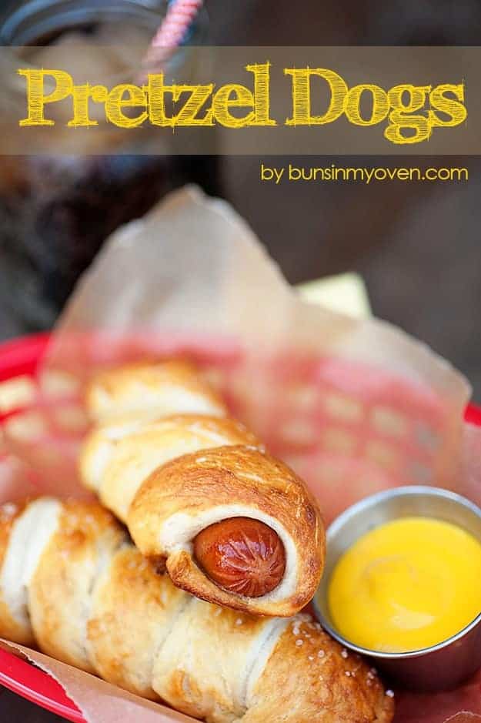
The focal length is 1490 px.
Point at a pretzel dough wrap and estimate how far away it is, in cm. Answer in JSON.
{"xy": [222, 500], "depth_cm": 39.4}
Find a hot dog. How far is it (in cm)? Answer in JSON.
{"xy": [242, 556], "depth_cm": 38.6}
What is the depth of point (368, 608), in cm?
42.8
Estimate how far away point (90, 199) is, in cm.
52.3
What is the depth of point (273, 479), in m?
0.408
